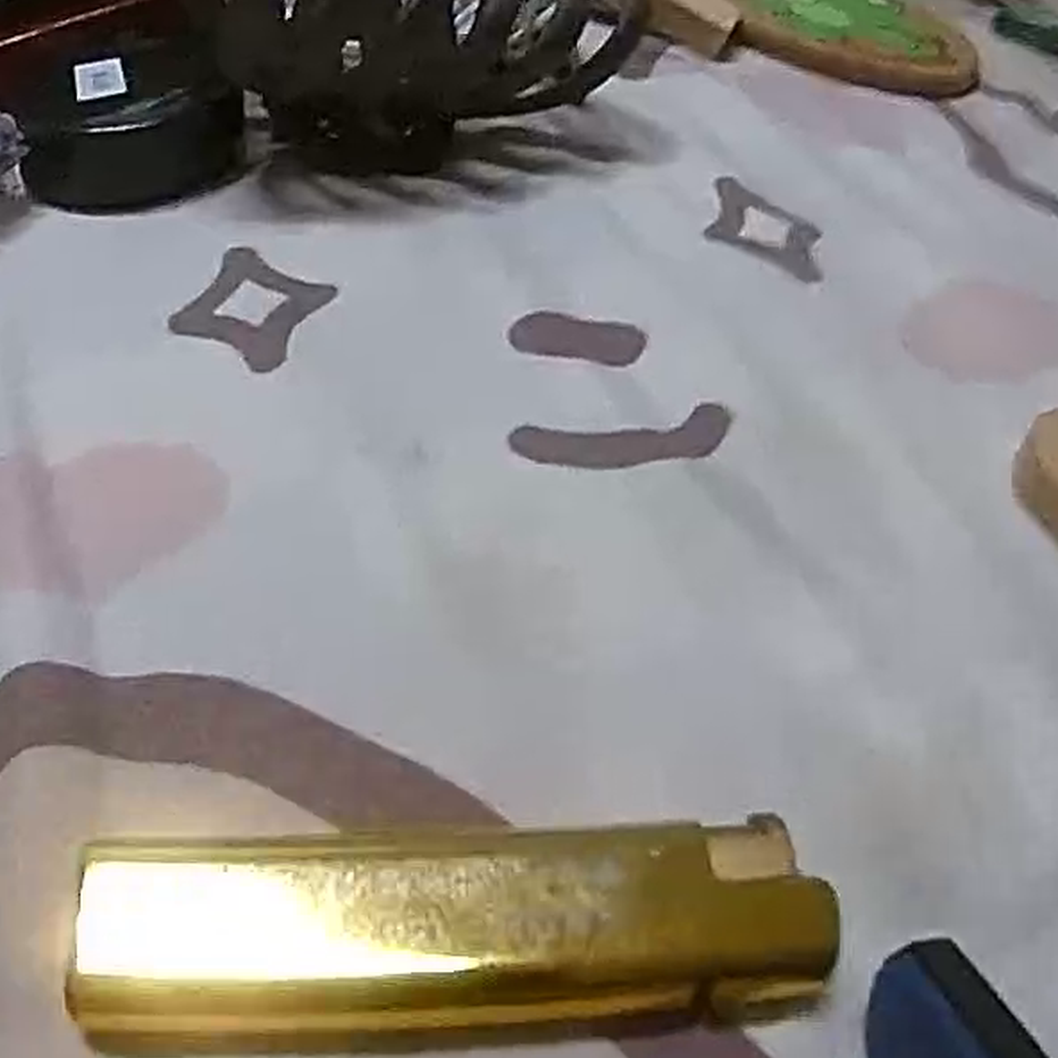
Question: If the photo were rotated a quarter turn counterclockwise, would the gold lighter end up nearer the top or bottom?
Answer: Bottom

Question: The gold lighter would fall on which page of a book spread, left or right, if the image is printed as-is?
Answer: Left

